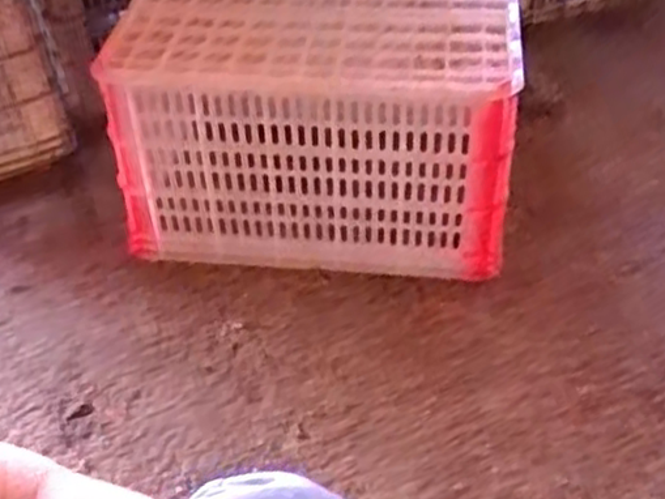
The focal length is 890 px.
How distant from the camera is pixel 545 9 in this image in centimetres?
162.7

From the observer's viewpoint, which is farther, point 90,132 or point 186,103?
point 90,132

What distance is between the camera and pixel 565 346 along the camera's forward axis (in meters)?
1.088

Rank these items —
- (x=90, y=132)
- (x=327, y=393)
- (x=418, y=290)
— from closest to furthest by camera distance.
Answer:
(x=327, y=393)
(x=418, y=290)
(x=90, y=132)

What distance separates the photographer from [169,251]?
120.6cm

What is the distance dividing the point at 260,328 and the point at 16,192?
0.492 meters

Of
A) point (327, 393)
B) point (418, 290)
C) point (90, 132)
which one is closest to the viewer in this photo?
point (327, 393)

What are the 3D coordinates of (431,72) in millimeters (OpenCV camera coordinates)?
(112, -201, 1006)

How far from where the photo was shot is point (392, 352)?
1.078m

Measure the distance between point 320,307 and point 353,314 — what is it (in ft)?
0.145

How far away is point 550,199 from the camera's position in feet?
4.304

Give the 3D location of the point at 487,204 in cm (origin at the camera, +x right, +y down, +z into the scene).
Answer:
(19.2, -5.6, 110.0)

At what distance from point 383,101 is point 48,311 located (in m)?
0.501

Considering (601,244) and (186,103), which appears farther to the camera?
(601,244)

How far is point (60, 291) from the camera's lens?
3.799ft

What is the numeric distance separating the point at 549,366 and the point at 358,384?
229 mm

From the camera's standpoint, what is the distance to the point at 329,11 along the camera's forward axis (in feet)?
3.758

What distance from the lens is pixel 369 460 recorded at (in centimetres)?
96.7

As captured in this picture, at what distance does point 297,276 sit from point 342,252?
0.068 metres

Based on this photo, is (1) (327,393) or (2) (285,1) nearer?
(1) (327,393)

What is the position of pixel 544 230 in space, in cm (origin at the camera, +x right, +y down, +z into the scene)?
(29.9, -2.7, 126.2)

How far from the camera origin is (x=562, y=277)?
46.89 inches

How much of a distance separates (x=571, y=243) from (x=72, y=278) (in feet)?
2.241
